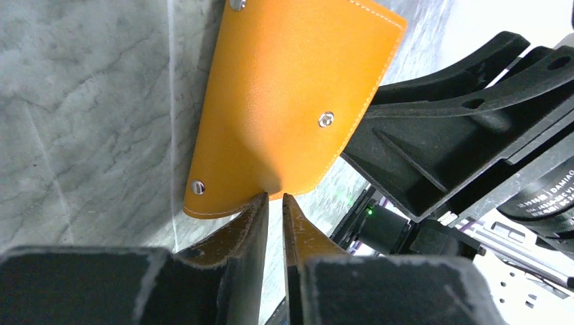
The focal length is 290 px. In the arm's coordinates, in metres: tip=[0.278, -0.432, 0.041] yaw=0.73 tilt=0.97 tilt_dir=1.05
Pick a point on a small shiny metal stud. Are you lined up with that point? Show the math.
Small shiny metal stud: pixel (327, 116)
Spot straight below the gripper: (237, 179)
Gap right in the picture ≈ 0.022 m
Gap up in the picture ≈ 0.042 m
Picture right, in the arm's axes = (cos(yaw), sin(yaw)) = (cos(0.73), sin(0.73)) = (0.745, 0.667)
Picture up, in the arm's axes = (-sin(yaw), cos(yaw)) = (-0.667, 0.745)
Move = gap right × picture right + gap up × picture up = 0.022 × (0.745, 0.667) + 0.042 × (-0.667, 0.745) = (-0.012, 0.046) m
New position = tip + move = (0.278, -0.432) + (-0.012, 0.046) = (0.266, -0.386) m
Length of the move = √((-0.012)² + 0.046²) = 0.048 m
Lined up (within 0.02 m)? 0.048 ≥ 0.02, so no
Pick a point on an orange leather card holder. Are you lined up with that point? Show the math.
Orange leather card holder: pixel (305, 51)
Spot straight below the gripper: (237, 179)
Gap right in the picture ≈ 0.011 m
Gap up in the picture ≈ 0.072 m
Picture right, in the arm's axes = (cos(yaw), sin(yaw)) = (cos(0.73), sin(0.73)) = (0.745, 0.667)
Picture up, in the arm's axes = (-sin(yaw), cos(yaw)) = (-0.667, 0.745)
Move = gap right × picture right + gap up × picture up = 0.011 × (0.745, 0.667) + 0.072 × (-0.667, 0.745) = (-0.040, 0.061) m
New position = tip + move = (0.278, -0.432) + (-0.040, 0.061) = (0.238, -0.371) m
Length of the move = √((-0.040)² + 0.061²) = 0.073 m
Lined up (within 0.02 m)? 0.073 ≥ 0.02, so no
